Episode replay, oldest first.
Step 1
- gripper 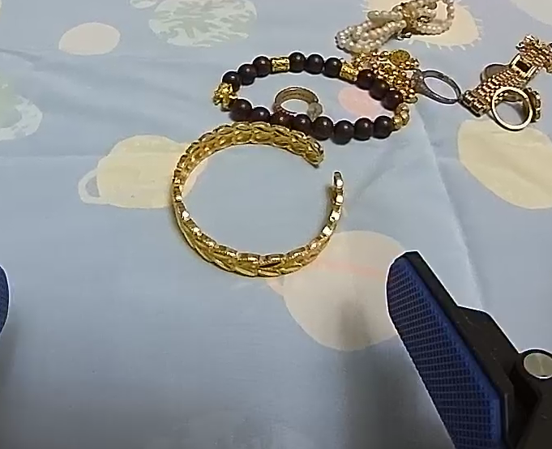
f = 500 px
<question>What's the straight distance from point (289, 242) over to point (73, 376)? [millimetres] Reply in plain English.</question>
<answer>Measured point to point, point (289, 242) and point (73, 376) are 77 mm apart.</answer>
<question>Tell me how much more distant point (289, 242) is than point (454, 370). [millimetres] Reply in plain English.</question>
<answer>In this image, point (289, 242) is behind point (454, 370) by roughly 71 mm.</answer>
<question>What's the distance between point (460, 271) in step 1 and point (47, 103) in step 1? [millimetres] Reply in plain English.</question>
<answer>The segment joining point (460, 271) in step 1 and point (47, 103) in step 1 has a length of 170 mm.</answer>
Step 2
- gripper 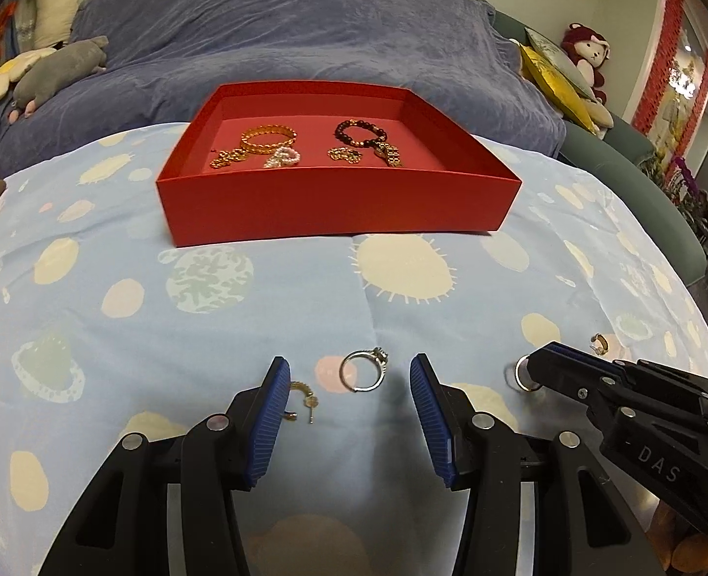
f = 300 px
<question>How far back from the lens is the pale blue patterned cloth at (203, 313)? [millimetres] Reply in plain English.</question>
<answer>Seen from the camera, the pale blue patterned cloth at (203, 313) lies at a depth of 143 mm.</answer>
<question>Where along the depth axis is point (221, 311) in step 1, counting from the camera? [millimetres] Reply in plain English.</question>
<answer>The depth at point (221, 311) in step 1 is 146 mm.</answer>
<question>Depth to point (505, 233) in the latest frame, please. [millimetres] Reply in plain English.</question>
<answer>Point (505, 233) in the latest frame has a depth from the camera of 241 mm.</answer>
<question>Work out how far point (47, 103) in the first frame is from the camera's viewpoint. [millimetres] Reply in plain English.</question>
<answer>In camera coordinates, point (47, 103) in the first frame has a depth of 187 mm.</answer>
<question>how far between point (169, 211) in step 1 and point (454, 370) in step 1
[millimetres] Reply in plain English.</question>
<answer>The 3D distance between point (169, 211) in step 1 and point (454, 370) in step 1 comes to 106 mm.</answer>
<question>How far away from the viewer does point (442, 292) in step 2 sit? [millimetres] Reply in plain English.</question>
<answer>The camera is separated from point (442, 292) in step 2 by 181 mm.</answer>
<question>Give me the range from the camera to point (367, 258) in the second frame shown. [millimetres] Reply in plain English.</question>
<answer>The distance between the lens and point (367, 258) in the second frame shown is 188 mm.</answer>
